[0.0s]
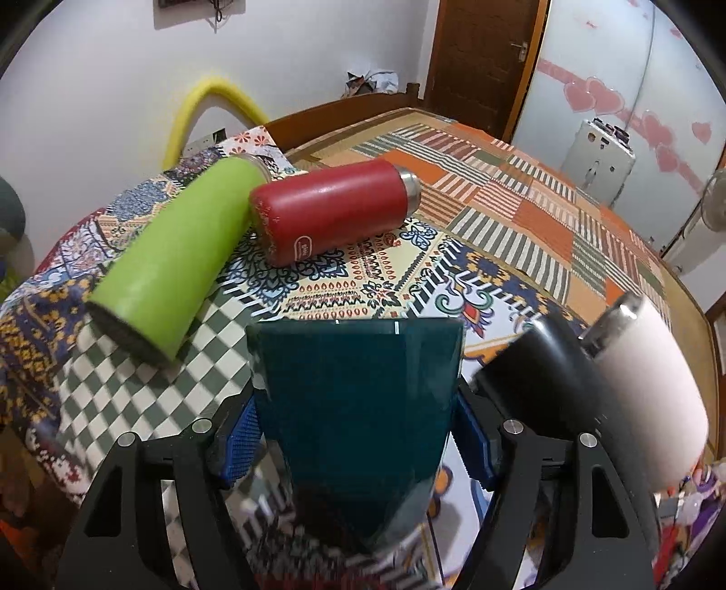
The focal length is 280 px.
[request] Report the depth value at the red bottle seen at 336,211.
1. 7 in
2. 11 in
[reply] 1
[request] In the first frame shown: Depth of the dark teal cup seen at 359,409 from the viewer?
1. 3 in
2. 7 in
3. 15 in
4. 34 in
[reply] 1
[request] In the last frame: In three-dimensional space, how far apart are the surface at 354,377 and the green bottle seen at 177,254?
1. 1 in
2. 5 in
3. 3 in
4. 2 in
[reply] 2
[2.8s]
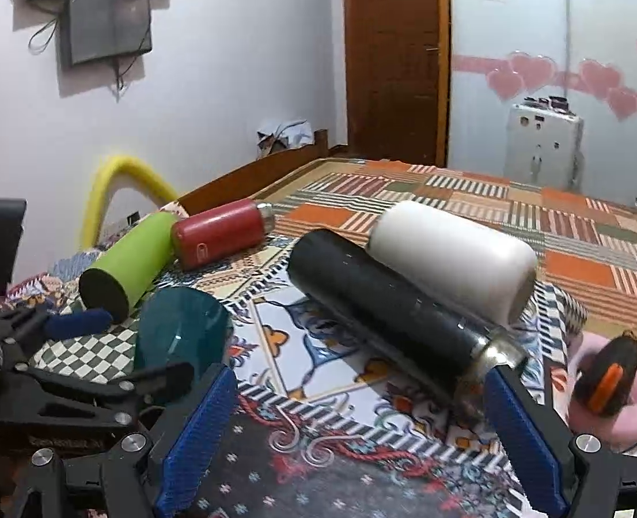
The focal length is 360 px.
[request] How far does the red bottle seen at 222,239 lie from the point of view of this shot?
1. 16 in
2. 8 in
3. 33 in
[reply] 1
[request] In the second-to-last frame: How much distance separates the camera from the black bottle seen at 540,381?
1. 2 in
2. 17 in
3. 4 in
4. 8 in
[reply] 3
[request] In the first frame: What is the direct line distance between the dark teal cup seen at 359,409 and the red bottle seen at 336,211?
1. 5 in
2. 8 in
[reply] 1
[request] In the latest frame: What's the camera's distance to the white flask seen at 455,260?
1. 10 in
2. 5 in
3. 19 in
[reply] 1
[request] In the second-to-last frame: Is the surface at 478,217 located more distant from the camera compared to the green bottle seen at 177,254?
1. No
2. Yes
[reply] 2
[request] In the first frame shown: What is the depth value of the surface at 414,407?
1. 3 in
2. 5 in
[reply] 1
